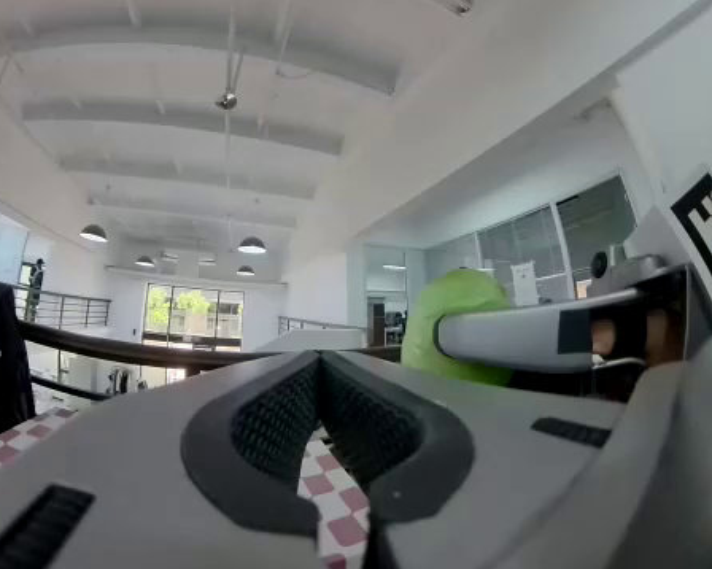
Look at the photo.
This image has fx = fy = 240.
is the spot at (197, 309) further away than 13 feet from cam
Yep
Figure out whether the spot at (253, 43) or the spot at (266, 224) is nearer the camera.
The spot at (253, 43)
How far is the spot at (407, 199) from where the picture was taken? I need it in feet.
7.8 feet
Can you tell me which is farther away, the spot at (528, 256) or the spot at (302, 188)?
The spot at (302, 188)
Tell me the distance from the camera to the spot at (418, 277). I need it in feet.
16.7 feet
